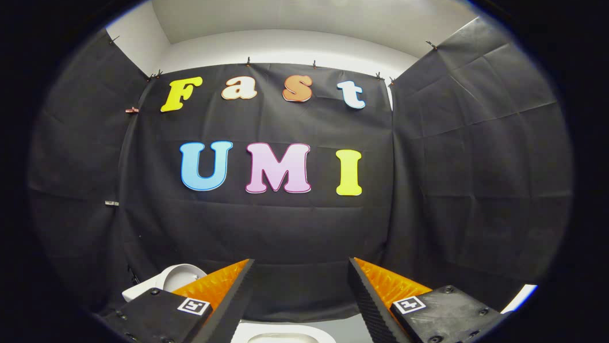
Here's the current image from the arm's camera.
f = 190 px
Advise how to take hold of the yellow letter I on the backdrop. Grip gently by its edges.
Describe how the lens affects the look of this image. The wide fisheye lens bends straight lines and leaves the corners dark.
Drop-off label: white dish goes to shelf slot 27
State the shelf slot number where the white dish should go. Slot 27
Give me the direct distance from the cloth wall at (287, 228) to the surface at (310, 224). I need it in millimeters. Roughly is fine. 125 millimeters
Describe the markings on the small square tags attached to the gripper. They have black and white blocky patterns, like fiducial markers.
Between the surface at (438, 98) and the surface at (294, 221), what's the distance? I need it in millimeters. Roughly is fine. 1147 millimeters
